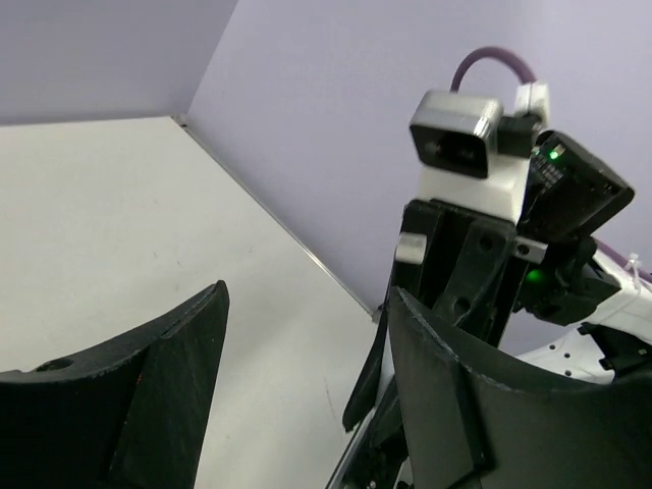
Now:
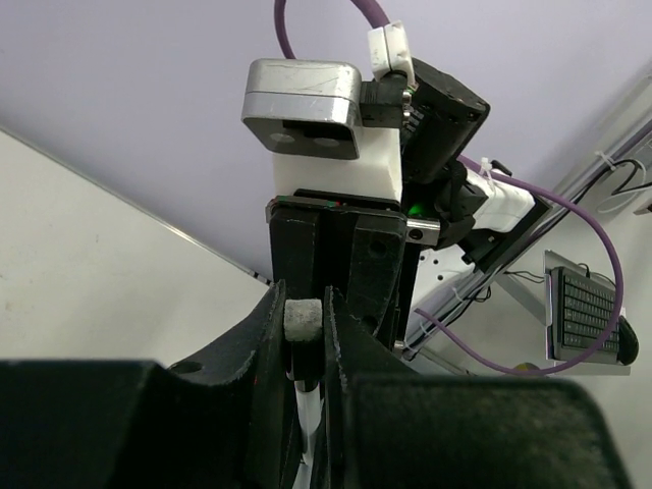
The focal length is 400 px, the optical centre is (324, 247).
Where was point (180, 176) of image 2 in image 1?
[327, 209]
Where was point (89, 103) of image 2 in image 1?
[270, 137]
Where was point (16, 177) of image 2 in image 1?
[205, 188]
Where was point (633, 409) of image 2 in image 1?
out of view
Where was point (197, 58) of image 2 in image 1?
[365, 110]
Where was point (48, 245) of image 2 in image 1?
[213, 245]
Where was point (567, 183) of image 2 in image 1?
out of view
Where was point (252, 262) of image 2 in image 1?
[372, 300]
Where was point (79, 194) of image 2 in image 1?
[245, 208]
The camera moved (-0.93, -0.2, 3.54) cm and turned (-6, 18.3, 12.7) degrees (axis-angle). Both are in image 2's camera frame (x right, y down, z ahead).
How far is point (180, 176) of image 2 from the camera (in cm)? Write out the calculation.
Same point in image 1: (327, 209)
Lens distortion: small
Without the rotation = (327, 209) rotated by (6, -18.3, -12.7) degrees = (181, 178)
Parallax in y = 178 - 176 = 2 px, too small to triangulate
Estimated depth: about 76.4 cm
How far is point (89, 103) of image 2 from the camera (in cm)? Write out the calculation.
Same point in image 1: (270, 137)
Lens distortion: small
Without the rotation = (270, 137) rotated by (6, -18.3, -12.7) degrees = (92, 107)
Parallax in y = 107 - 103 = 4 px, too small to triangulate
Estimated depth: about 70.9 cm
